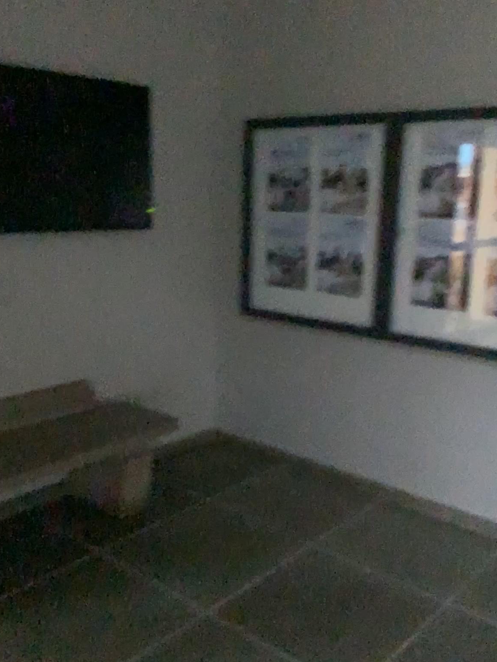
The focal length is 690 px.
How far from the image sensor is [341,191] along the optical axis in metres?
3.68

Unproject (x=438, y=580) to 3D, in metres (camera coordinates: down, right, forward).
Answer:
(1.07, 0.81, 2.93)

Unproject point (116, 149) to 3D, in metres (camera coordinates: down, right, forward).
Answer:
(-0.91, -0.67, 3.52)

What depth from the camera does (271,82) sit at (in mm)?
3884

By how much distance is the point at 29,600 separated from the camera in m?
2.76

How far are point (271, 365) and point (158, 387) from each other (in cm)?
69

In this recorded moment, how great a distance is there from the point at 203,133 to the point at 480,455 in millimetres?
2362

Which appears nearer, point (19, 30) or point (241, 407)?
point (19, 30)

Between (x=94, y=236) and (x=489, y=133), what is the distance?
6.52 ft

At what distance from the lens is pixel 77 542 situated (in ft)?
10.5

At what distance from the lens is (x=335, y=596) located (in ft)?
9.21

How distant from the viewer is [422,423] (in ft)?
11.7

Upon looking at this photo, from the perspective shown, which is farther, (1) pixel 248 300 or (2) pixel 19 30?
(1) pixel 248 300

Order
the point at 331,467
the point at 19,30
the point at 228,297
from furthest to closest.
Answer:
the point at 228,297
the point at 331,467
the point at 19,30

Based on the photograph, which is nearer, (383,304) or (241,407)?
(383,304)

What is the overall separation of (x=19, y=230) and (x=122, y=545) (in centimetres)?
152

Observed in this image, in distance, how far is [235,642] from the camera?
2.53 meters

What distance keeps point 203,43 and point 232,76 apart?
0.24 m

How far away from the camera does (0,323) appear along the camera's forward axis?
3.28 m

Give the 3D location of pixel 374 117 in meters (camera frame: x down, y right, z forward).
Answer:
(-1.08, 0.63, 3.48)

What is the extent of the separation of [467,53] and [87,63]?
179 cm

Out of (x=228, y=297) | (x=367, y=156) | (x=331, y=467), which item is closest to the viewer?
(x=367, y=156)

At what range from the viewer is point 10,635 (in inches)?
100
